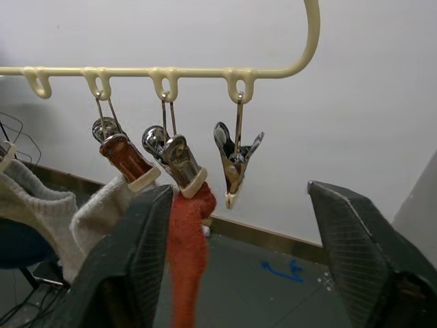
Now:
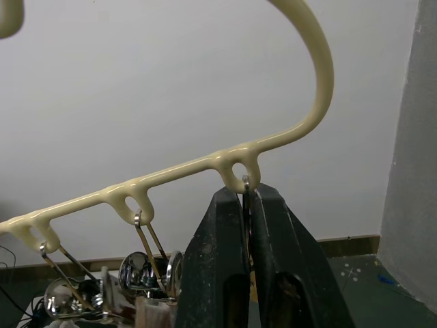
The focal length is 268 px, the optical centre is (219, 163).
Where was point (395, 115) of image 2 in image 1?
[428, 151]
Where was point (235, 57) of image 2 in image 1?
[297, 41]
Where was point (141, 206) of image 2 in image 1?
moved
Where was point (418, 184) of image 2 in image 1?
[422, 223]
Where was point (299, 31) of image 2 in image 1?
moved
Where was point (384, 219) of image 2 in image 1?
hidden
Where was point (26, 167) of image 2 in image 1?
[73, 79]
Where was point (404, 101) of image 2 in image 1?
out of view
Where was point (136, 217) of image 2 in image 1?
moved
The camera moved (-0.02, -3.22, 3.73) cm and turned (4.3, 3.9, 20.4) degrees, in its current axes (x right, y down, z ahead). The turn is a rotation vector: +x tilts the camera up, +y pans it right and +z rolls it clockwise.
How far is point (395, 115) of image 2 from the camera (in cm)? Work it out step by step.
In image 1: (428, 151)
Lens distortion: small
With the camera's turn undone = (428, 151) rotated by (-4.3, -3.9, -20.4) degrees = (386, 106)
Disparity in x = 386 − 395 = -9 px, too small to triangulate
Depth ≈ 69.1 cm
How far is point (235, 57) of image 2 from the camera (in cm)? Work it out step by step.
In image 1: (297, 41)
Lens distortion: small
With the camera's turn undone = (297, 41) rotated by (-4.3, -3.9, -20.4) degrees = (234, 50)
Disparity in y = 50 − 57 = -7 px, too small to triangulate
Depth ≈ 63.0 cm
